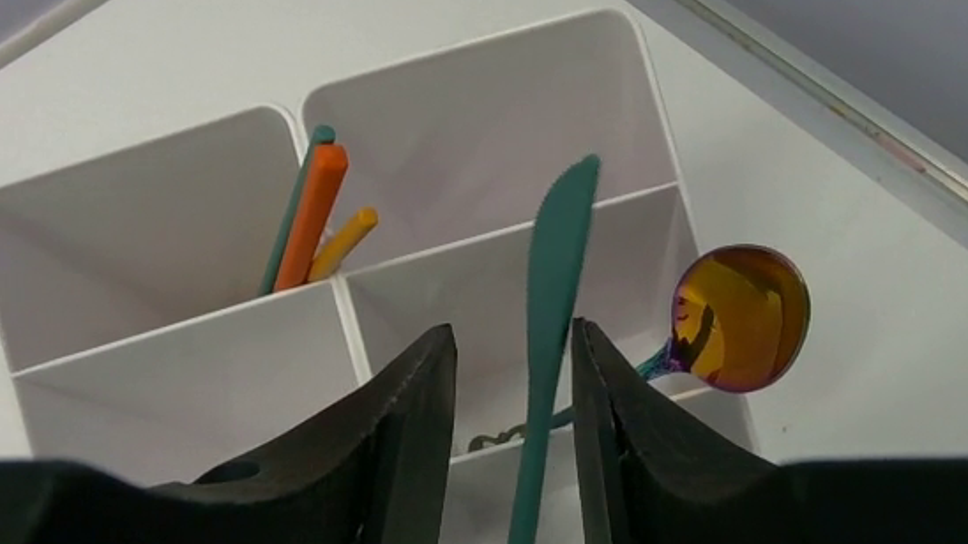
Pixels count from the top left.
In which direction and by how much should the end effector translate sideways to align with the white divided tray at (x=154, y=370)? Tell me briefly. Best guess: 103 millimetres to the left.
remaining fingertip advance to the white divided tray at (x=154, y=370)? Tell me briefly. About 19 millimetres.
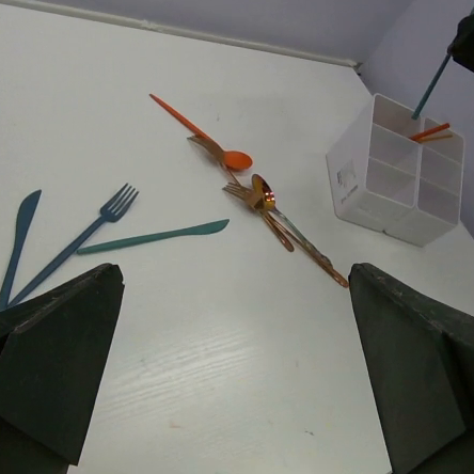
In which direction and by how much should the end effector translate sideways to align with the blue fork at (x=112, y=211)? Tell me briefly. Best guess: 143 millimetres to the left.
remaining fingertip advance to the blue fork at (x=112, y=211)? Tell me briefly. About 212 millimetres.
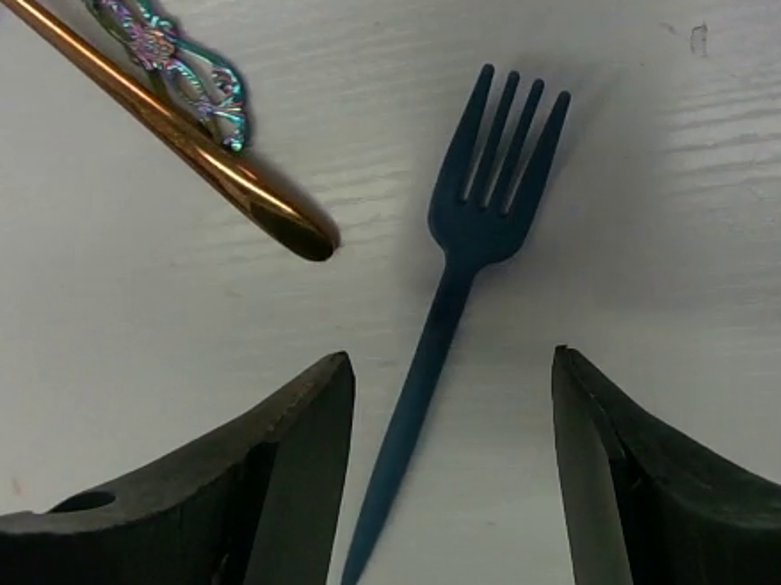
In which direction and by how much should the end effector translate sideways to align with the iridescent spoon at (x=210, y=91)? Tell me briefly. Best guess: 53 millimetres to the left.
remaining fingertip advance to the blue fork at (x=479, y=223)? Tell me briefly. About 29 millimetres.
